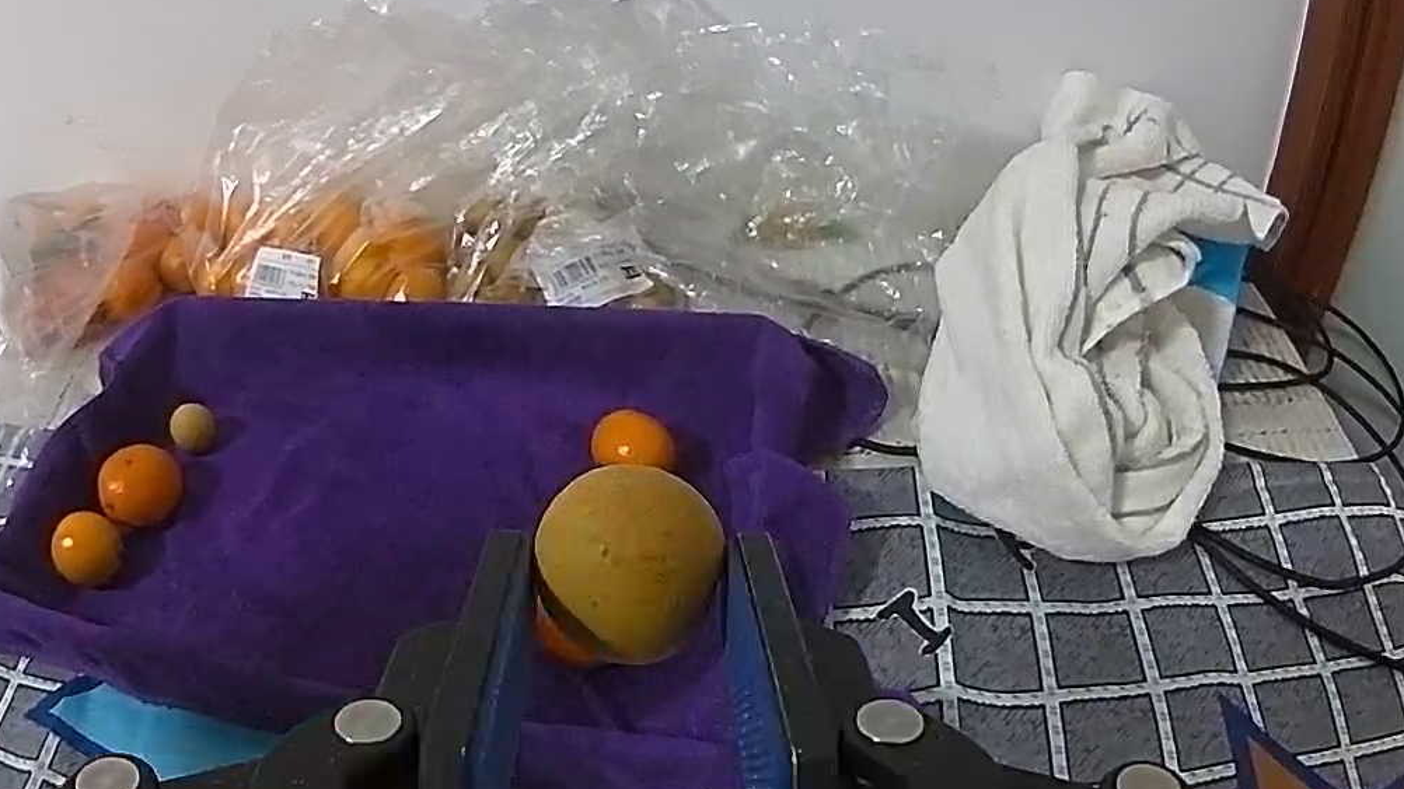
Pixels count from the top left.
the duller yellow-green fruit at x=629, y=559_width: 1.0 in
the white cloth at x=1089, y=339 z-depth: 12.1 in
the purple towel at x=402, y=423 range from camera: 15.6 in
